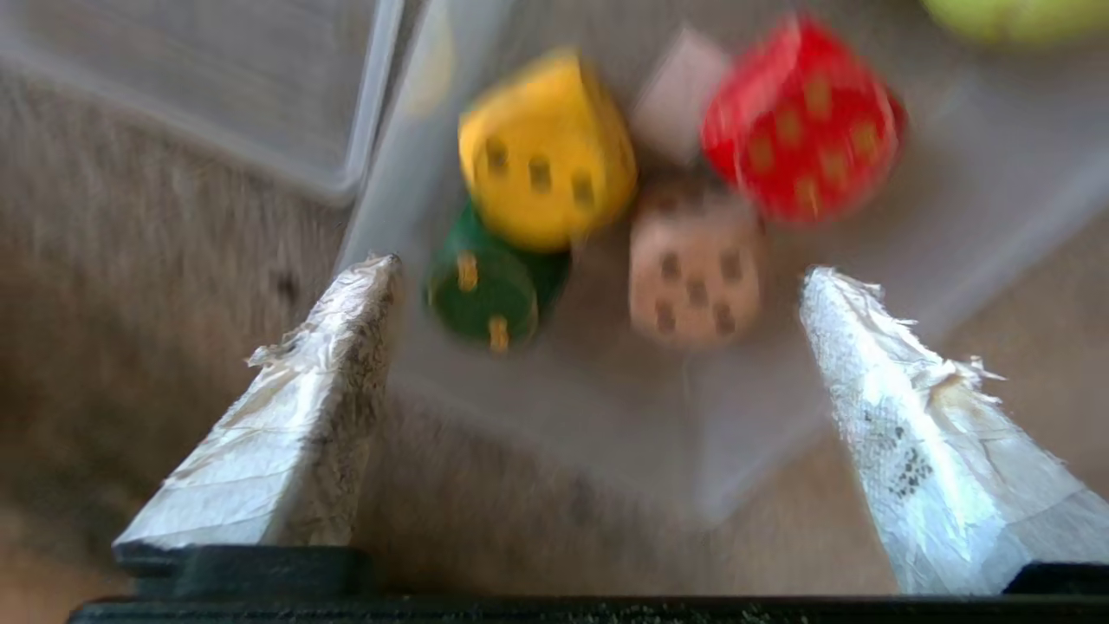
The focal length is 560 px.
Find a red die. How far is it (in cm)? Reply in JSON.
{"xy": [807, 120], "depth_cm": 15.9}
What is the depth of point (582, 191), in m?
0.179
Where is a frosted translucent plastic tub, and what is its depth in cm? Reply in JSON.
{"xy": [679, 423], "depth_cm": 30.2}
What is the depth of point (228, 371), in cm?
33.5
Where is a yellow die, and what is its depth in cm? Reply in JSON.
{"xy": [544, 144], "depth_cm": 17.2}
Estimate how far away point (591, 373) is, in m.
0.291
